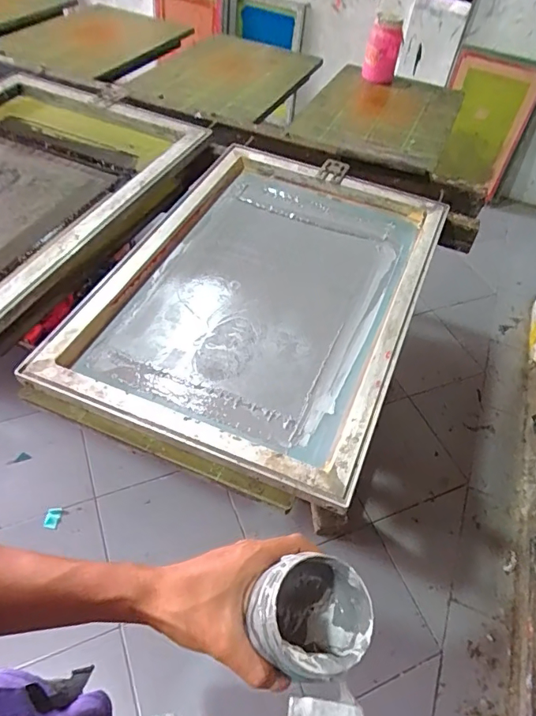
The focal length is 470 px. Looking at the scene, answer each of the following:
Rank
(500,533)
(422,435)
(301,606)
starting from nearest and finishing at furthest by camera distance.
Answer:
(301,606) < (500,533) < (422,435)

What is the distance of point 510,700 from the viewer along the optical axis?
1.209 m

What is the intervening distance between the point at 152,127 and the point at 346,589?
3.425 ft

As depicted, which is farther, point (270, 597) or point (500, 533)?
point (500, 533)

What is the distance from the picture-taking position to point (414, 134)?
1.259 metres

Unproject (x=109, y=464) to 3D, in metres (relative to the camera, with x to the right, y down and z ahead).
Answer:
(-0.529, 0.357, 1.578)

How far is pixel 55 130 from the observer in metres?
1.032

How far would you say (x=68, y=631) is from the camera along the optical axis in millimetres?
1237

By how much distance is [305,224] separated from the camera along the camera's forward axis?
0.910m

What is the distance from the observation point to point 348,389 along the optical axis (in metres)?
0.672

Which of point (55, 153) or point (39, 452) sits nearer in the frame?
point (55, 153)

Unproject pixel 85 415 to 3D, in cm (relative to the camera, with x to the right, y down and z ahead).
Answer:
(-24.1, 7.7, 63.1)

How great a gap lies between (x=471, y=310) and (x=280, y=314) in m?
1.800

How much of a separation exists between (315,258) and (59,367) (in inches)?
18.27

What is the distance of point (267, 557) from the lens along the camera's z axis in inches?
14.21

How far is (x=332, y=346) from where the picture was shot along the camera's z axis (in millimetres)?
724

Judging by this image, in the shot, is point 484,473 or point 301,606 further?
point 484,473

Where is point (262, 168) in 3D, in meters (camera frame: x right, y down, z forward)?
(-0.010, -0.393, 1.003)

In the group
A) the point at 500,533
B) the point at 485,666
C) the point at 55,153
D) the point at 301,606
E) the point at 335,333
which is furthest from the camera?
the point at 500,533

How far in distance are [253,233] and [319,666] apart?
0.739 m

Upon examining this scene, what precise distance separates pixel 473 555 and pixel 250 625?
1412 millimetres

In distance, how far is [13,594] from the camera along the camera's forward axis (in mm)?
347

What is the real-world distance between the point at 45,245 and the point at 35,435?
1.037 meters
